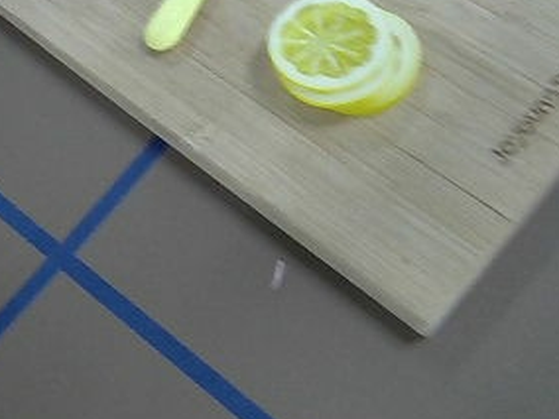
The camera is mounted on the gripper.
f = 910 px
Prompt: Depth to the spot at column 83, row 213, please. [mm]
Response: 467 millimeters

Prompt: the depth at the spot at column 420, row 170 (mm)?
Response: 443 millimeters

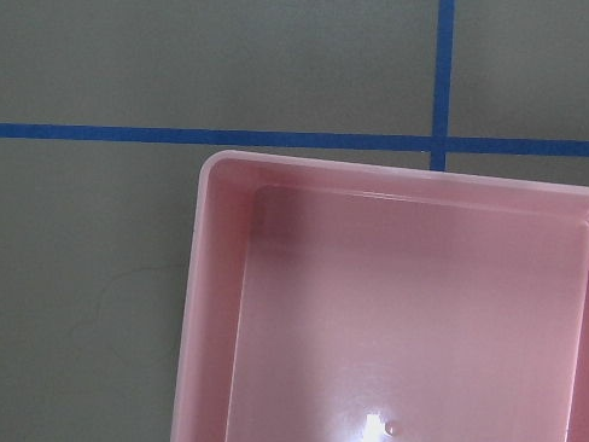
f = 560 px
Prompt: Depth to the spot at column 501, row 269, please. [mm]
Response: 368 millimeters

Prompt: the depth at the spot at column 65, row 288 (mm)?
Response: 399 millimeters

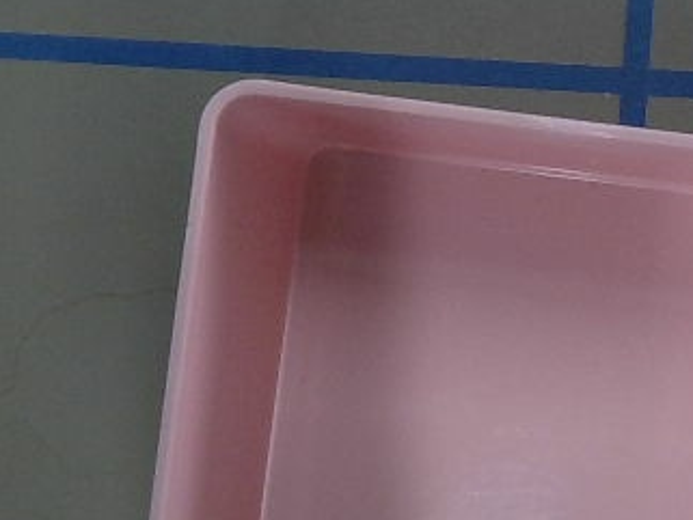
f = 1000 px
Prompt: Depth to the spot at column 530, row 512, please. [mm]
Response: 378 millimeters

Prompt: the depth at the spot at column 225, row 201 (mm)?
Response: 304 millimeters

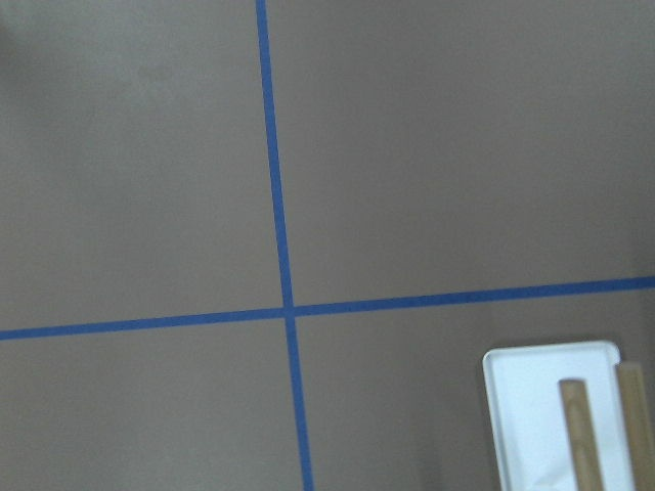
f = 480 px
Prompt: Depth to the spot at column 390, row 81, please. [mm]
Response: 438 millimeters

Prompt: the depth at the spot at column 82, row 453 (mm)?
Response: 485 millimeters

